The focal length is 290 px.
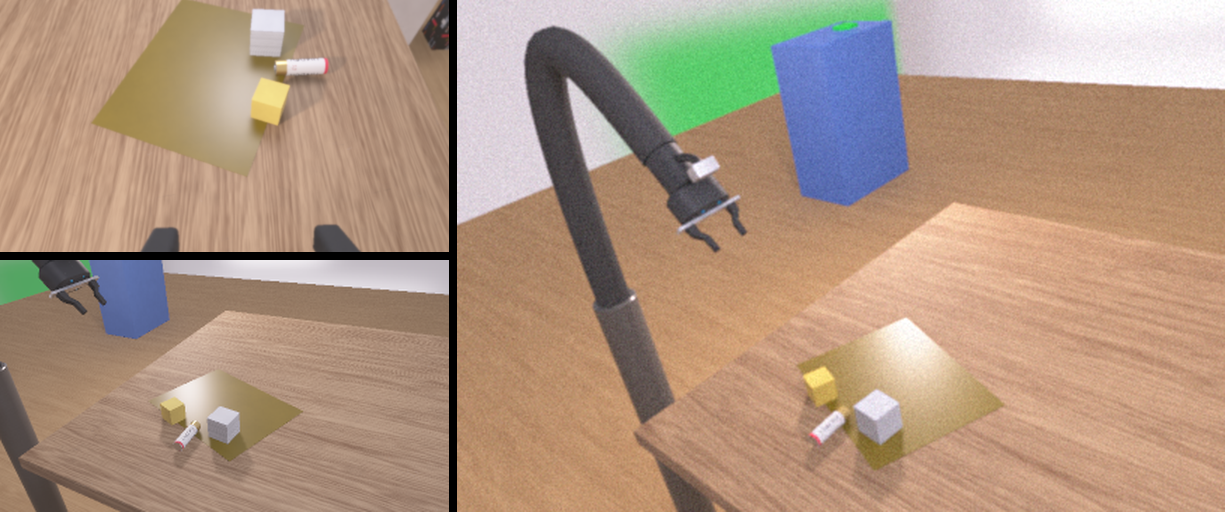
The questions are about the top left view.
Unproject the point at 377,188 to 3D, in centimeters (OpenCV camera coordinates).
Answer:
(17.0, 7.0, 31.9)

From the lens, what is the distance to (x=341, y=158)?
1.118 ft

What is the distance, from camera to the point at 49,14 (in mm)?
507

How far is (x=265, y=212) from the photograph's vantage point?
310 millimetres

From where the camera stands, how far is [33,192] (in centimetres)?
33.5

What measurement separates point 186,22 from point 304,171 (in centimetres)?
30.6

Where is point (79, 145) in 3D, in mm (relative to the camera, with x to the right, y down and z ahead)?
(-180, 25, 365)

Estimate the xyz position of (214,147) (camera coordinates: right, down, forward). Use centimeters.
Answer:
(-1.2, 2.6, 35.5)

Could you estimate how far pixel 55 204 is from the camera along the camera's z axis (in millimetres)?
325

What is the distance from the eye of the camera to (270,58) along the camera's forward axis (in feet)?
1.41

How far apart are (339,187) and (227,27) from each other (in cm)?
29.8

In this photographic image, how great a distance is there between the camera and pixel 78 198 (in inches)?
12.90

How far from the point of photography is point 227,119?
376 millimetres

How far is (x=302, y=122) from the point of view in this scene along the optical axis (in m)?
0.37
